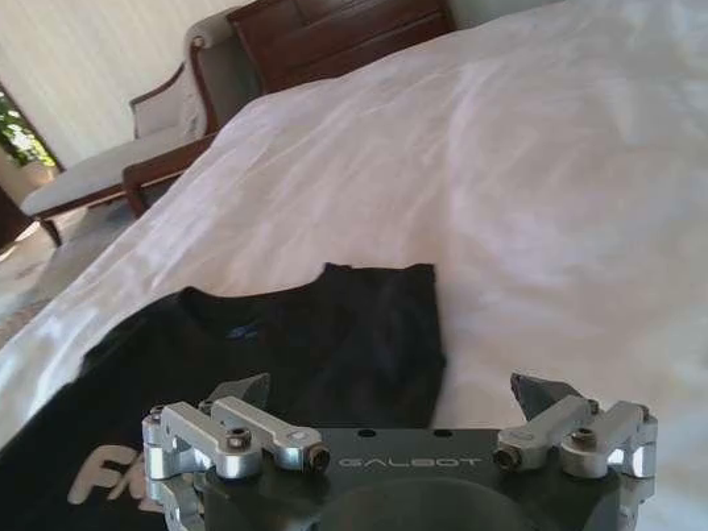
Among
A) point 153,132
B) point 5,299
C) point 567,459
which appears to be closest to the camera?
point 567,459

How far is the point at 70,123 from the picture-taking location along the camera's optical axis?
12.946 feet

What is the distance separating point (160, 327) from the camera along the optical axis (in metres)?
0.54

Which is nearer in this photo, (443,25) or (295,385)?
(295,385)

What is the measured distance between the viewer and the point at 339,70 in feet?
9.40

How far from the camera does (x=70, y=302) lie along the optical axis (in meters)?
0.77

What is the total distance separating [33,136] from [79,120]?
17.39 inches

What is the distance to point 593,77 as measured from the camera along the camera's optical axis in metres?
0.66

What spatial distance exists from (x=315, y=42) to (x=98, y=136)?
82.80 inches

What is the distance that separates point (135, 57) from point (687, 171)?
12.615ft

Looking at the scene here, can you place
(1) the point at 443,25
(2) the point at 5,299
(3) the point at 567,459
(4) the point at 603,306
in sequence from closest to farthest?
(3) the point at 567,459 → (4) the point at 603,306 → (1) the point at 443,25 → (2) the point at 5,299

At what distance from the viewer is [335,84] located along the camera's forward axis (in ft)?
4.16

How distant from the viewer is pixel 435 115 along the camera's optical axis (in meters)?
0.81

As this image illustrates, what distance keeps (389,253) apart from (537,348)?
0.663 feet

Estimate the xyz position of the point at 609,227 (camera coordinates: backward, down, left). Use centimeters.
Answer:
(-42.2, -3.2, -21.2)

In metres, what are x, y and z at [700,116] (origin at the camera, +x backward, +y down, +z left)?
(-0.497, -0.147, -0.342)

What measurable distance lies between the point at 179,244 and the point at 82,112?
3732 mm

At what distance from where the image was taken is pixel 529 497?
11.3 centimetres

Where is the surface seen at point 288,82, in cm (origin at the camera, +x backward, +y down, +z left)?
(-296.0, -104.9, 37.7)

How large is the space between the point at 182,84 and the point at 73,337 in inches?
126.58

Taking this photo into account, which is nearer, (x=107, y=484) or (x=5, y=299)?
(x=107, y=484)

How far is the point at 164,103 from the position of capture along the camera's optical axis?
11.721 feet

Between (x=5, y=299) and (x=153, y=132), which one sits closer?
(x=5, y=299)
